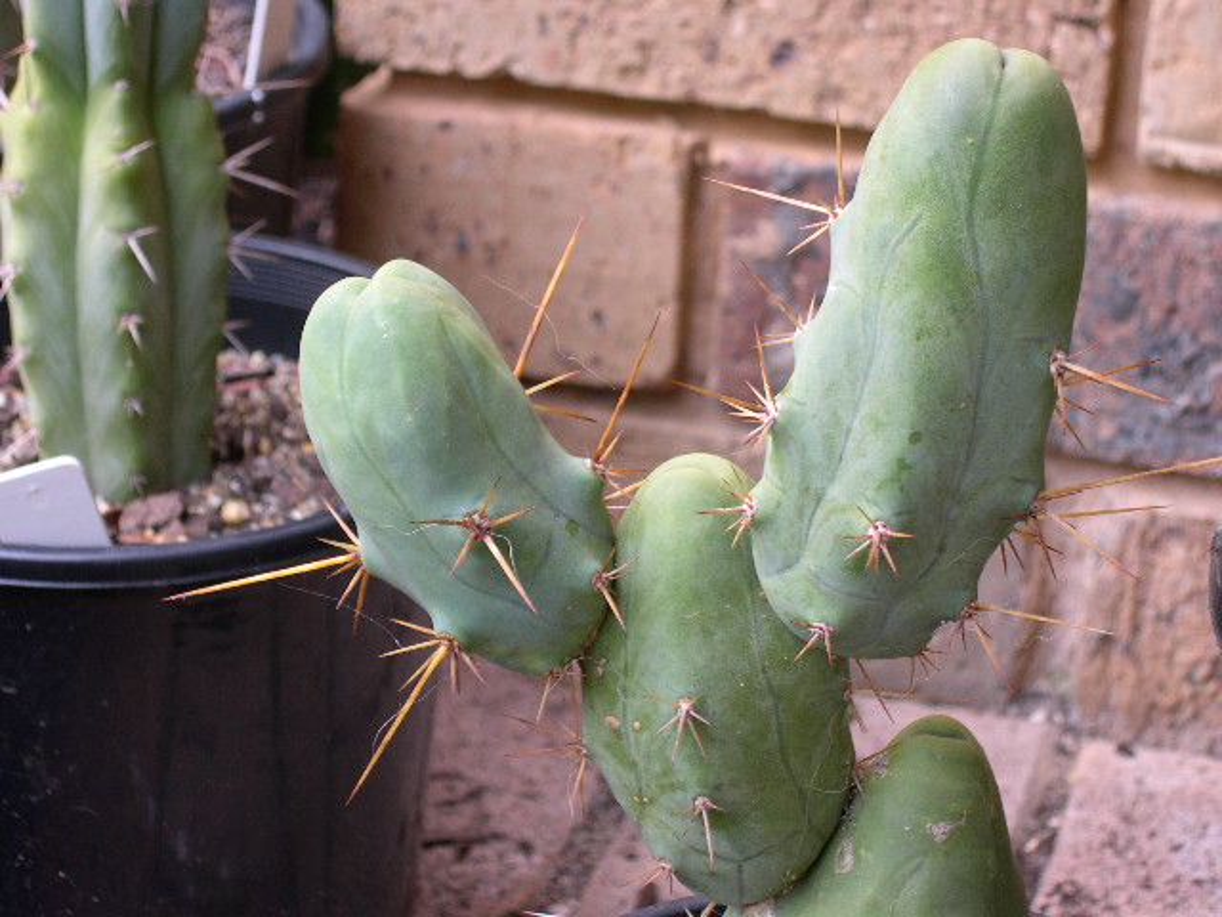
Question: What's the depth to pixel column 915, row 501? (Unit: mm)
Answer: 529 mm

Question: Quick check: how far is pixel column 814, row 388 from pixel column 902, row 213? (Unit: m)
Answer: 0.042 m

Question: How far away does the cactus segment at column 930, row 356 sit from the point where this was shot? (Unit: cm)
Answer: 51.8 cm

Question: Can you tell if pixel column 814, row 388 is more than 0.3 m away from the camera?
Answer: yes

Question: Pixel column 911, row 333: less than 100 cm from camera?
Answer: yes

